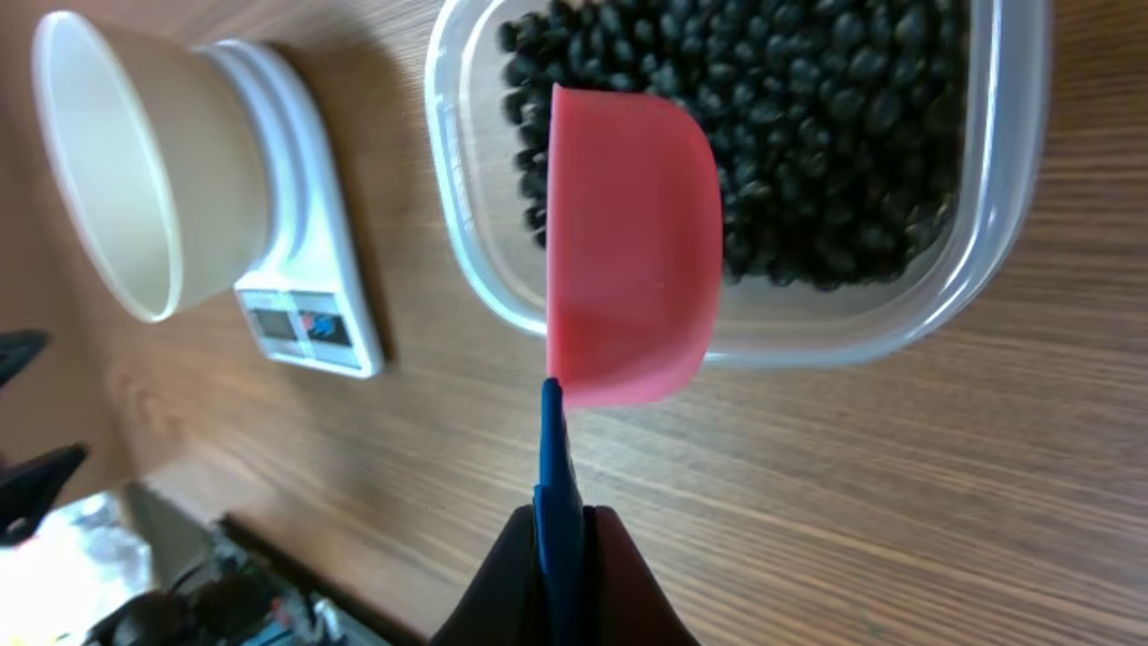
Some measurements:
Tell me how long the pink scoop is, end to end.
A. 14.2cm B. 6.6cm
B
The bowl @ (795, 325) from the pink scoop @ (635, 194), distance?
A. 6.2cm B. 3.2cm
A
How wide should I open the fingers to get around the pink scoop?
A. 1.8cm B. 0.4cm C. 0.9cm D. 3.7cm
D
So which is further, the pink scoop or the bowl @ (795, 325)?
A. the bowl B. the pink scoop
A
